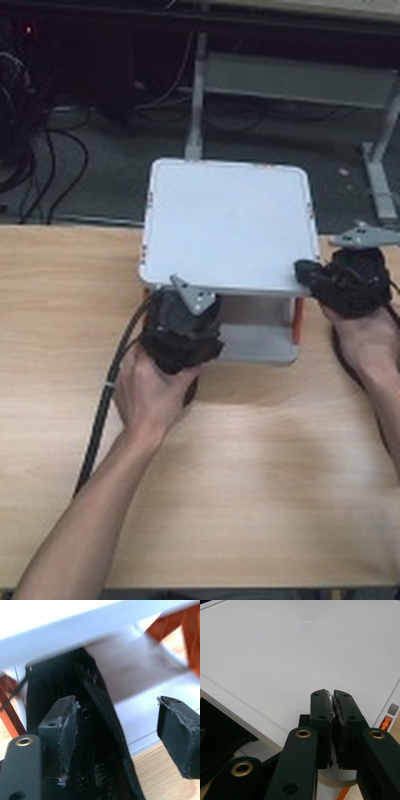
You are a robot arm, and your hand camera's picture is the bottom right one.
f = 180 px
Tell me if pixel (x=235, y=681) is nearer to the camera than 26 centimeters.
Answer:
Yes
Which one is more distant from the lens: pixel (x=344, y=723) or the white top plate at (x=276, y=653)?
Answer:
white top plate at (x=276, y=653)
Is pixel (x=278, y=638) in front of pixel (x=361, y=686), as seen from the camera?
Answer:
No
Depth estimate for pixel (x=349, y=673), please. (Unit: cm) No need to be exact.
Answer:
16
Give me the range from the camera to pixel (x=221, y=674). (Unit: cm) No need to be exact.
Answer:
16
